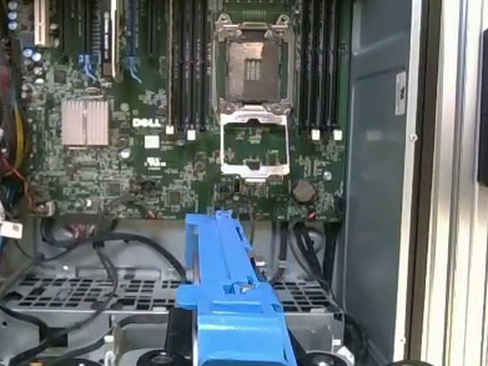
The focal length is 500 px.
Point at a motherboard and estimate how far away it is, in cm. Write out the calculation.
Pixel: (181, 35)
Endpoints: (18, 52), (349, 57)
Size in the image = √((349 − 18)² + (57 − 52)²) = 331 px
Actual size ≈ 31.5 cm
Depth = focal length × actual size / size in the image = 500 × 31.5 / 331 = 47.6 cm
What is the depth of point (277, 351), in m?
0.105
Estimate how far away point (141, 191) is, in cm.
48.6
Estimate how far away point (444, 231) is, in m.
0.518
